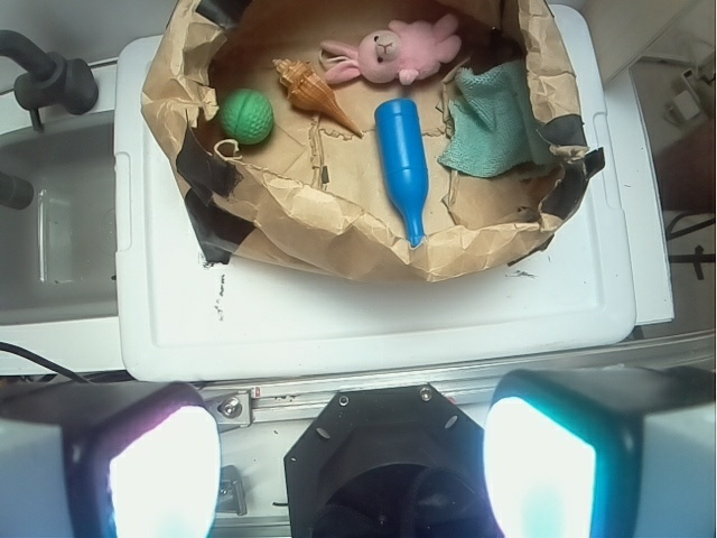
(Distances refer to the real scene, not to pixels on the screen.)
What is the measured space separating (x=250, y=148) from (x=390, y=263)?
0.175 m

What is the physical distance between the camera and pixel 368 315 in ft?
0.934

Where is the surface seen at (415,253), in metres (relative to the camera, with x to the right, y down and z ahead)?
(0.036, -0.010, 0.182)

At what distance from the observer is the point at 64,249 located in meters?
0.318

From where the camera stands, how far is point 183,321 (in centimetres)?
29.0

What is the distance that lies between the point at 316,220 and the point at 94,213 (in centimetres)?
25.3

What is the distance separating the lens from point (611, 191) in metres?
0.280

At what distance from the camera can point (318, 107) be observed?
0.287 metres

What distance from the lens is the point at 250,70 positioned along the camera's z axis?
0.977 feet

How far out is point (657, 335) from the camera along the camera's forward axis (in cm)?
28.1

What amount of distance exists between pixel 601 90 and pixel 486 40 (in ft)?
0.340

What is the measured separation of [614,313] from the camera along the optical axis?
0.910 feet

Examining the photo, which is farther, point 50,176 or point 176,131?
point 50,176

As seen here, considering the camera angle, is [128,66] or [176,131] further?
[128,66]

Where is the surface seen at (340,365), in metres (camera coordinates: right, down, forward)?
(-0.001, 0.070, 0.284)

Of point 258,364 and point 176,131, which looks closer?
point 176,131

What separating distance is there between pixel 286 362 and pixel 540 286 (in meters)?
0.206

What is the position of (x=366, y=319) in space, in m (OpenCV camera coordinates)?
(0.020, 0.035, 0.285)

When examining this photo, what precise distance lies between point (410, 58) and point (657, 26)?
16.9 cm

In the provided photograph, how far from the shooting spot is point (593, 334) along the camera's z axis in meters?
0.277

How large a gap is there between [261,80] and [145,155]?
115 mm
